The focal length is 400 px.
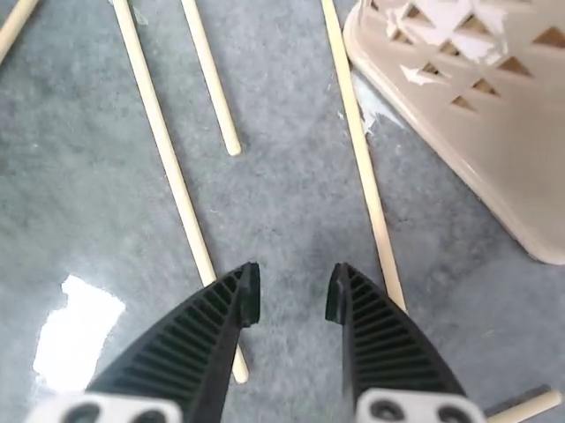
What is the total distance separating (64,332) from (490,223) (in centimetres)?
18.9

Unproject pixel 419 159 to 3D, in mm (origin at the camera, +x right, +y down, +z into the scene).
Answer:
(57, -24, 177)

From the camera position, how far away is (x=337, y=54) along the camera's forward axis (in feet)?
0.578

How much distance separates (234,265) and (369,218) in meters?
0.062

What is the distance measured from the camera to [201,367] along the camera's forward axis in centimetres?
8.7

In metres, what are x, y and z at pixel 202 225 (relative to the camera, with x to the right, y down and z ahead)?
(-0.039, 0.006, 0.173)

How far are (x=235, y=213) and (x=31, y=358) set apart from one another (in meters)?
0.105

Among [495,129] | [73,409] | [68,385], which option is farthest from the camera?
[68,385]

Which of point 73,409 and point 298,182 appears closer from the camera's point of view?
point 73,409

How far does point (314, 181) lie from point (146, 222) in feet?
0.247

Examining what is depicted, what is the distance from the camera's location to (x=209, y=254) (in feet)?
0.565

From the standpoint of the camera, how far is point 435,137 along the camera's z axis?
17.3 centimetres

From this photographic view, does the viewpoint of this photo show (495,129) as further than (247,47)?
No

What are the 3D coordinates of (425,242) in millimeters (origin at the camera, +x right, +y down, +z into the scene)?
(59, 14, 175)

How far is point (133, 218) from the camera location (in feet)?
0.565

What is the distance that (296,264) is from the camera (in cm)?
17.3

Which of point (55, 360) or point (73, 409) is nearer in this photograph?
point (73, 409)

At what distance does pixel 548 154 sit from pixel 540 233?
53mm

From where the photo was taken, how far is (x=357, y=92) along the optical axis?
0.178 m

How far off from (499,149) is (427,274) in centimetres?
6.0

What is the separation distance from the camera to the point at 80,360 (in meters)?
0.168

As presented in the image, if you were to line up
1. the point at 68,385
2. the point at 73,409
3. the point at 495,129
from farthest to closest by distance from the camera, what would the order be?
the point at 68,385
the point at 495,129
the point at 73,409

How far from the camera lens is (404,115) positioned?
175mm
